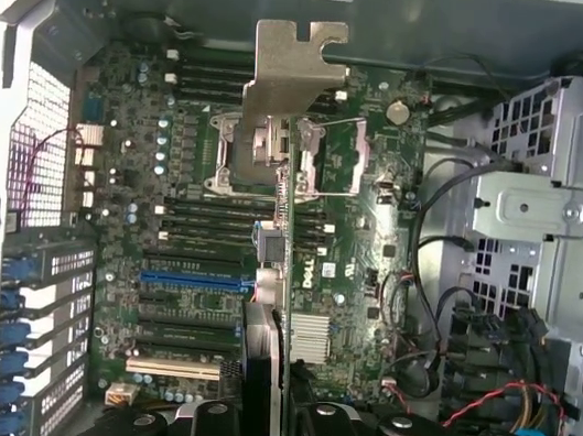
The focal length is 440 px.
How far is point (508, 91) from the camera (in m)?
0.378
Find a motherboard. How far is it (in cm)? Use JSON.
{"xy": [180, 211], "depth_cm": 38.8}
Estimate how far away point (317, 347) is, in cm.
39.2
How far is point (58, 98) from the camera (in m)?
0.330
